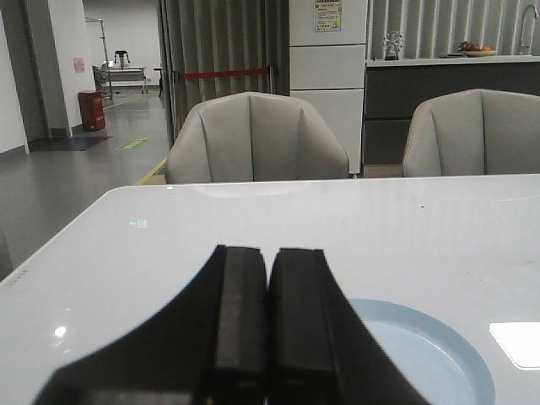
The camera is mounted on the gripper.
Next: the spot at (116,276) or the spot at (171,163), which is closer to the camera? spot at (116,276)
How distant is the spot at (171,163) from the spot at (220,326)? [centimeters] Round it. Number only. 100
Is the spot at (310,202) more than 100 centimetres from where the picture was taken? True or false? False.
